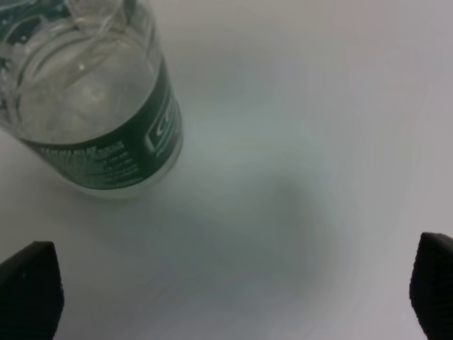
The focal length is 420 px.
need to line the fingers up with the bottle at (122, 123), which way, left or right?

Left

